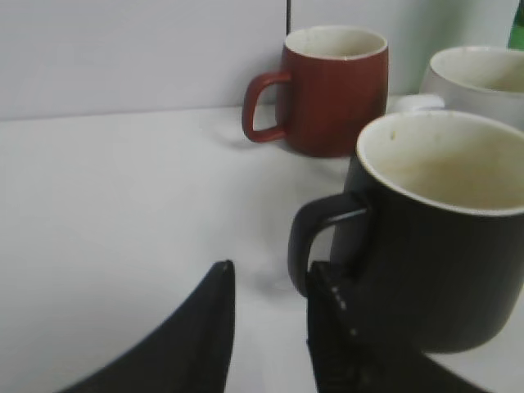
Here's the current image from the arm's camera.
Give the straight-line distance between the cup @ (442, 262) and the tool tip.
about 70 mm
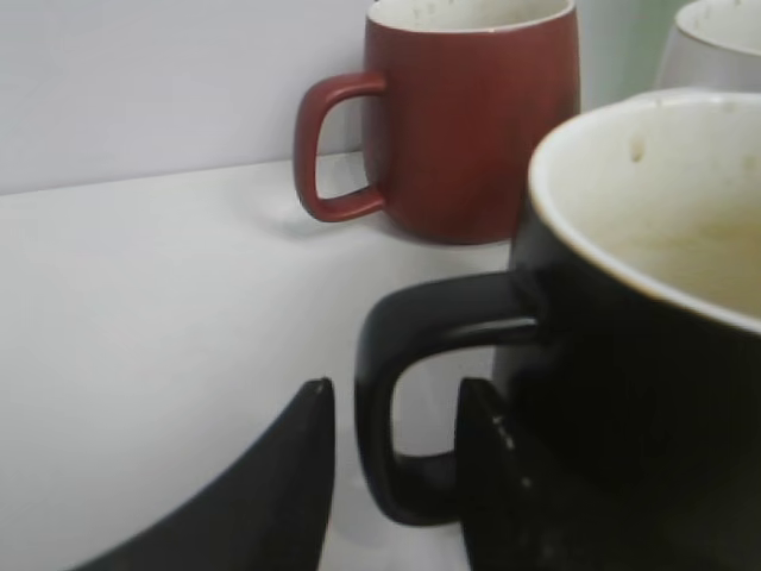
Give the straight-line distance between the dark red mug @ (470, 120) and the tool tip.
about 122 mm
